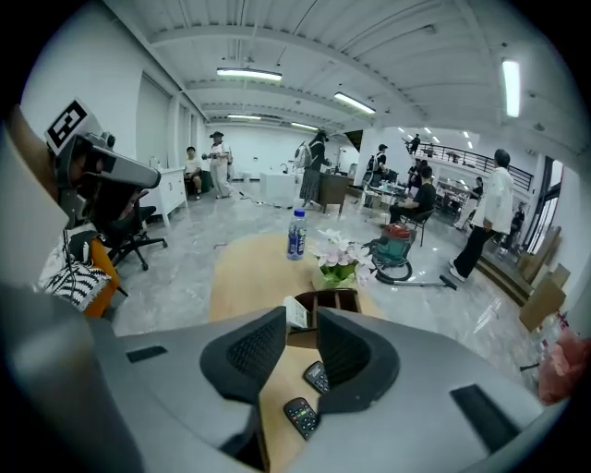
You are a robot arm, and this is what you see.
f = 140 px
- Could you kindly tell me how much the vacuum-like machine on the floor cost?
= Sorry, the photo can't show its price.
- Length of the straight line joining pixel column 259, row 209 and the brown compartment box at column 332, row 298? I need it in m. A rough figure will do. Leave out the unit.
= 2.5
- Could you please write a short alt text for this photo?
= A fisheye view past a dark gripper shows a wooden table in a busy, bright white room with several people.
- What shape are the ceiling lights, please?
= The ceiling lights are long, narrow and straight, like strips.
